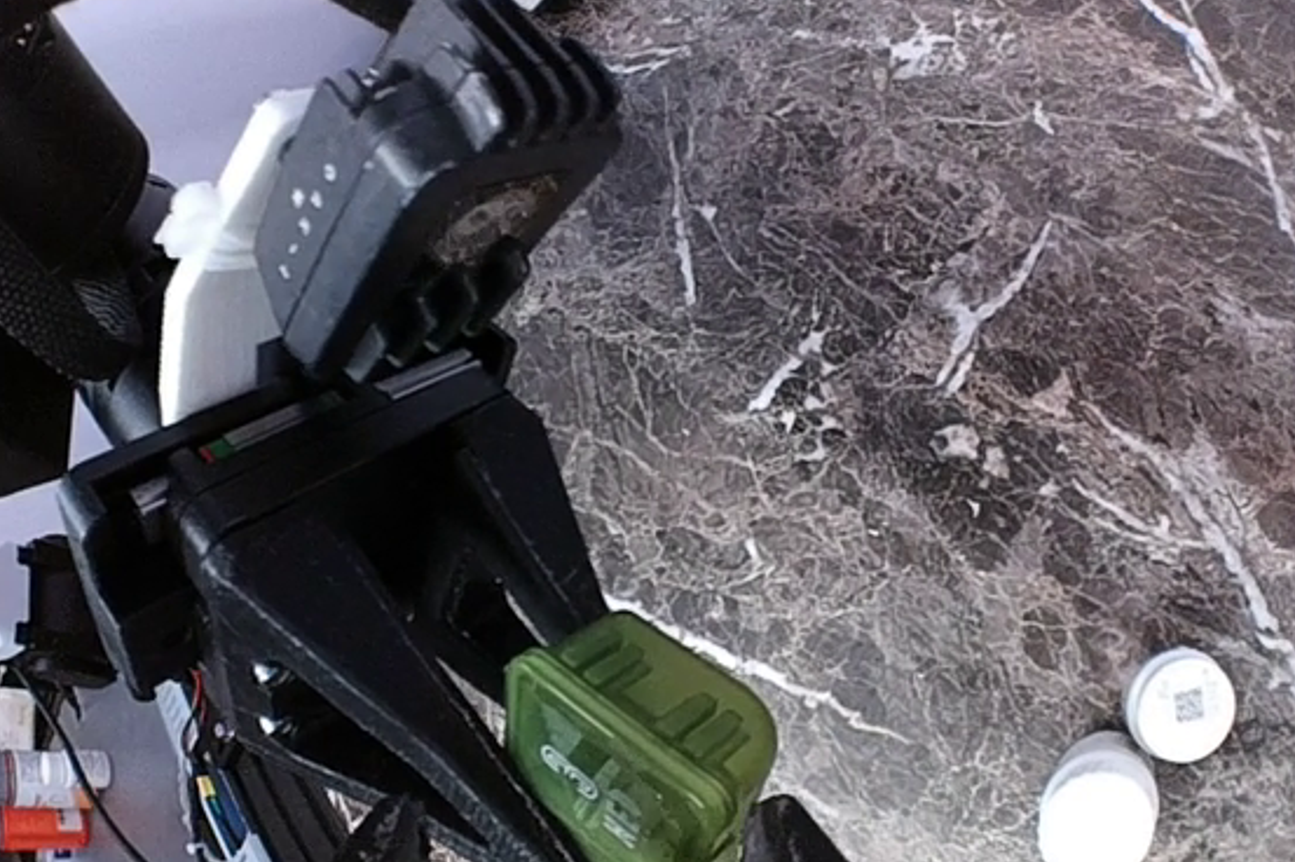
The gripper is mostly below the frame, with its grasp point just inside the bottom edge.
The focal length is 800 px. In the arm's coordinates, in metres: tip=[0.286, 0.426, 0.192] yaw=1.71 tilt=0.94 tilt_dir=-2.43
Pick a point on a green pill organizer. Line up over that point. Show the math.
Green pill organizer: at (638, 741)
Going straight down, the gripper lands at: (641, 820)
Offset right in the image ≈ 0.003 m
Offset up in the image ≈ 0.013 m
Image right, in the arm's axes = (cos(yaw), sin(yaw)) = (cos(1.71), sin(1.71)) = (-0.139, 0.990)
Image up, in the arm's axes = (-sin(yaw), cos(yaw)) = (-0.990, -0.139)
Move = offset right * image right + offset up * image up = 0.003 * (-0.139, 0.990) + 0.013 * (-0.990, -0.139) = (-0.013, 0.001) m
Target = tip + move = (0.286, 0.426) + (-0.013, 0.001) = (0.273, 0.427) m
Distance to move = sqrt((-0.013)^2 + 0.001^2) = 0.013 m
Already lined up (within 0.02 m)? 0.013 < 0.02, so yes
